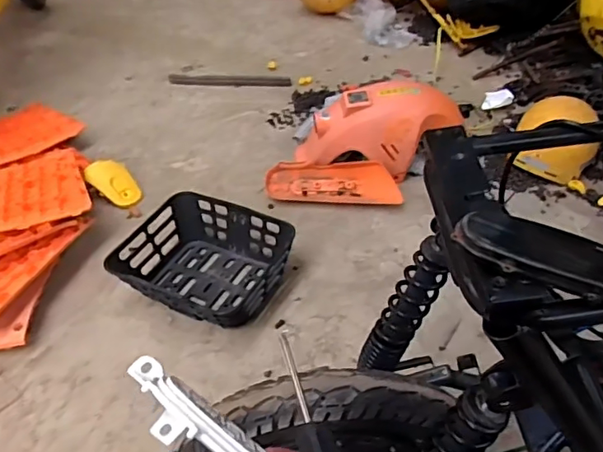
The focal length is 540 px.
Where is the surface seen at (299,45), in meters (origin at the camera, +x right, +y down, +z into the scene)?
(0.004, -0.632, 1.997)

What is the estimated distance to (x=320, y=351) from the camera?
41.66 inches

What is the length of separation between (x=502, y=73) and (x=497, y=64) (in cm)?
6.3

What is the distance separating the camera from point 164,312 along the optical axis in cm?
120.5

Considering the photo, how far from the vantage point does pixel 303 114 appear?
66.33 inches

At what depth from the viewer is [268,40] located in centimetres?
205.7

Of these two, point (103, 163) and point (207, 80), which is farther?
point (207, 80)

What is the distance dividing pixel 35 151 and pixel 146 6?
1.096 metres

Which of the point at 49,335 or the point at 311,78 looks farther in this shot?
the point at 311,78

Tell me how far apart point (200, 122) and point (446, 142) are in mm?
1420

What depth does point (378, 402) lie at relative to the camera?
0.550 m

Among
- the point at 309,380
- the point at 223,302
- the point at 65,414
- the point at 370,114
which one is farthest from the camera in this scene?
the point at 370,114

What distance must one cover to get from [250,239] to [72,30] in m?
1.518

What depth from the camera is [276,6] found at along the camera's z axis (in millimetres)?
2249

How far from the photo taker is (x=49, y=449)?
960mm

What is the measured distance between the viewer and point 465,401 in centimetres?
41.4

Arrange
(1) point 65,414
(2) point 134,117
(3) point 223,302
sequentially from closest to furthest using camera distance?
(1) point 65,414 → (3) point 223,302 → (2) point 134,117

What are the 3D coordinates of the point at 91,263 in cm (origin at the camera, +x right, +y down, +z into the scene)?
(-48.1, 9.1, 133.3)

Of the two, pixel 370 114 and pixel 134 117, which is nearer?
pixel 370 114

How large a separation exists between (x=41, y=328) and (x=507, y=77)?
152.1cm

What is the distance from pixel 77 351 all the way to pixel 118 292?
19.7 centimetres

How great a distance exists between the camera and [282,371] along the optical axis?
1018mm

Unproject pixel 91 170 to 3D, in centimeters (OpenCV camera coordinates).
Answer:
(-52.2, -13.7, 147.0)
